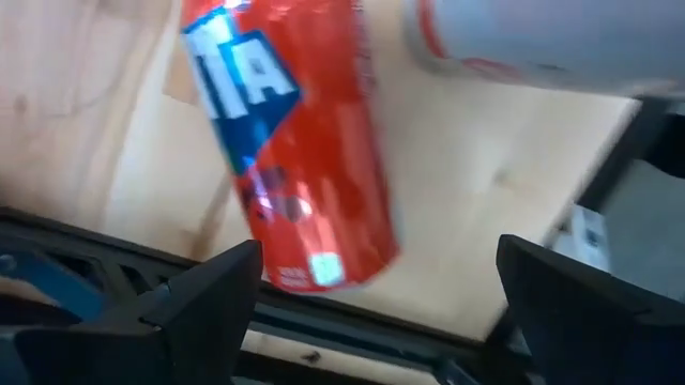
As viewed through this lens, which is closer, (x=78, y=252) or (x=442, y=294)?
(x=78, y=252)

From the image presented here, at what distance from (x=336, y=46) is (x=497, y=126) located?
0.111m

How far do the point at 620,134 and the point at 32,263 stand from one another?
0.999 feet

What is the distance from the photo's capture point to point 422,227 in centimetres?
20.2

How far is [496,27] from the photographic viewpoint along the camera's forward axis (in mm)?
84

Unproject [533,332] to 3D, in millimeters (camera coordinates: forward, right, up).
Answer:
(88, 48, -35)

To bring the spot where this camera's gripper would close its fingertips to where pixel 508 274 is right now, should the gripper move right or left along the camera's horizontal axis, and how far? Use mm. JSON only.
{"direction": "right", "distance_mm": 37}

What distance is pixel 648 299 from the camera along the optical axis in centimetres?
6.4

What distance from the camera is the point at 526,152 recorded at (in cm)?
19.0

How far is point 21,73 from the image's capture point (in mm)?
155

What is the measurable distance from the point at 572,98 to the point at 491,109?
44mm

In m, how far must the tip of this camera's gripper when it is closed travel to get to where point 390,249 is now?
0.035

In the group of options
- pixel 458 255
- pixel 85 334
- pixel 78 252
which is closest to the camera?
pixel 85 334

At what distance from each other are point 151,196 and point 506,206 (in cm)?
19.7

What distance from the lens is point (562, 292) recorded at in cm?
7.7

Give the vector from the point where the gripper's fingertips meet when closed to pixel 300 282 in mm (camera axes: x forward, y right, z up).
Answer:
(21, -27, -14)

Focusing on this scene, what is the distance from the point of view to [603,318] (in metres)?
0.067

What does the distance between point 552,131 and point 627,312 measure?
0.494 ft

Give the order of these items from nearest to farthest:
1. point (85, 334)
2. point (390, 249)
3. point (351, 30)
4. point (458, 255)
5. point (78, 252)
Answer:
point (85, 334) → point (351, 30) → point (390, 249) → point (78, 252) → point (458, 255)

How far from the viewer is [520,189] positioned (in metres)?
0.198

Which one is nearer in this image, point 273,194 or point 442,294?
point 273,194

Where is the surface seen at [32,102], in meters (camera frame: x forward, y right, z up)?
(0.160, -0.145, 0.043)

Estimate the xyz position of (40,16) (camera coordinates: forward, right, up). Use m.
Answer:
(0.148, -0.131, 0.077)

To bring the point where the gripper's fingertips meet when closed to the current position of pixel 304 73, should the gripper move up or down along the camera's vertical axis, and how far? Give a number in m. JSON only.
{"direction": "up", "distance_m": 0.057}

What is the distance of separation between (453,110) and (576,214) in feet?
0.340

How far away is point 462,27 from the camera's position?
0.099 m

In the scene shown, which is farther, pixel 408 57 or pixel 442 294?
pixel 442 294
